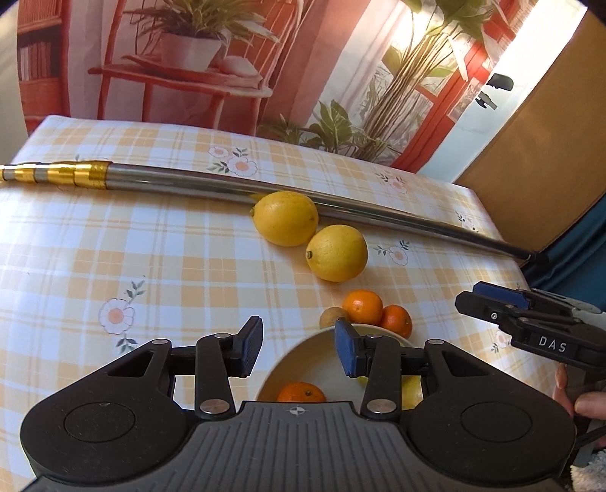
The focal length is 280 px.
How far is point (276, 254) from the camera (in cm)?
28.4
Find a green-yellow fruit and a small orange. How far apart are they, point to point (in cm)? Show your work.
Green-yellow fruit: at (285, 217), depth ≈ 25.4 cm
Small orange: at (363, 306), depth ≈ 25.1 cm
Offset in the image plane ≈ 10.7 cm
Depth offset = 25.4 − 25.1 = 0.3 cm
Distance = √(offset in the image plane² + depth offset²) = √(10.7² + 0.3²) = 10.7 cm
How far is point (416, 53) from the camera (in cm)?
49.5
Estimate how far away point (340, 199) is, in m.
0.322
